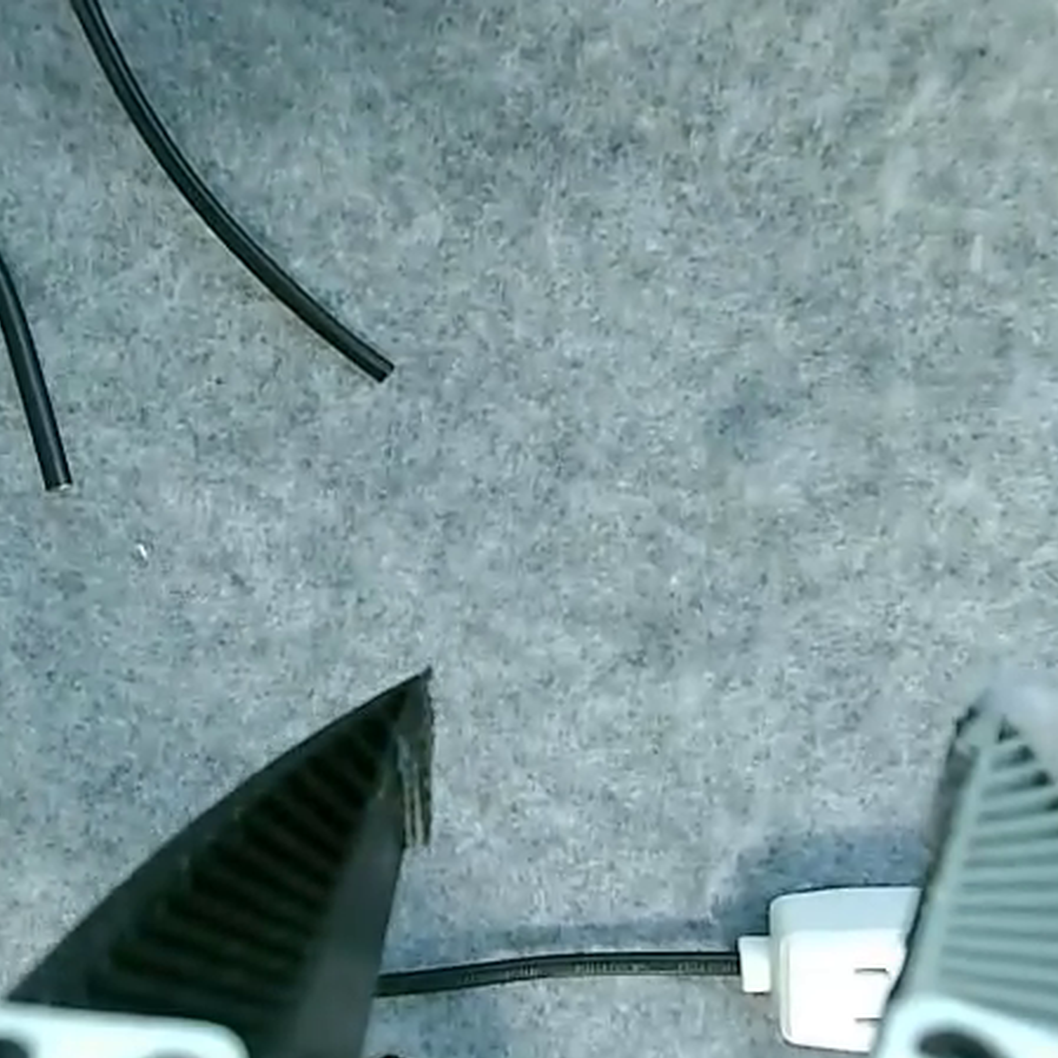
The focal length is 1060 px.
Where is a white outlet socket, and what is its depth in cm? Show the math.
Location: (830, 960)
Endpoints: (828, 889), (828, 1049)
Size in the image = 1049 - 889 = 160 px
Actual size ≈ 3.4 cm
Distance = focal length × actual size / size in the image = 1060 × 3.4 / 160 = 22.5 cm
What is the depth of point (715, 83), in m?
0.233
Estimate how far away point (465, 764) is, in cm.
26.3
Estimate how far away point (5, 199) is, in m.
0.274
